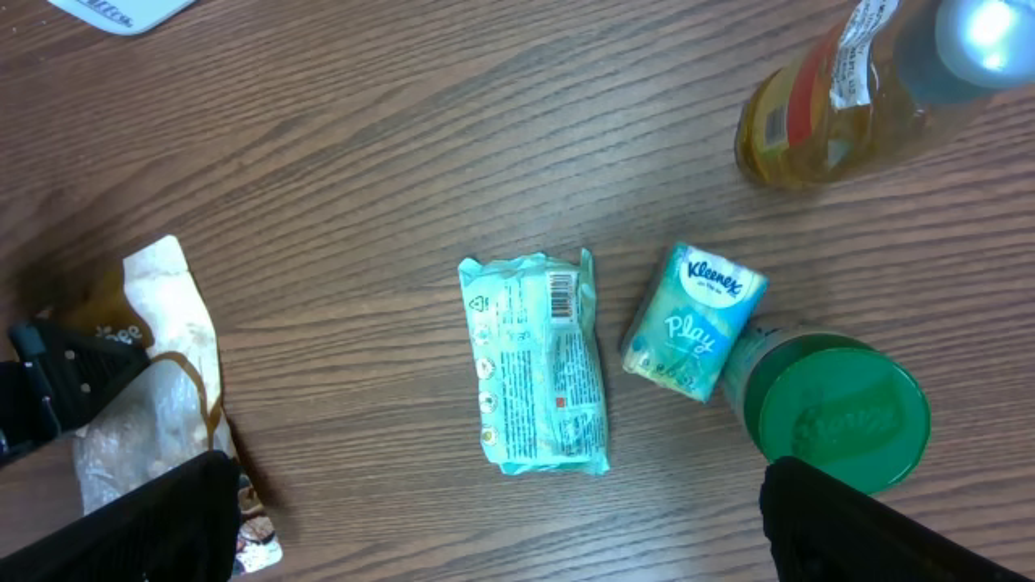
How broad is the tissue pack?
A: 5.2 centimetres
B: 2.6 centimetres
A

Estimate the physical length of the tissue pack from the picture.
A: 4.2 centimetres
B: 7.3 centimetres
B

From where this photo was taken, how far away is the tissue pack?
A: 18.4 centimetres
B: 27.1 centimetres
C: 40.1 centimetres
D: 59.1 centimetres
B

I'm trying to tell which is farther from the camera, the green-lidded jar or the green packet.
A: the green packet
B: the green-lidded jar
A

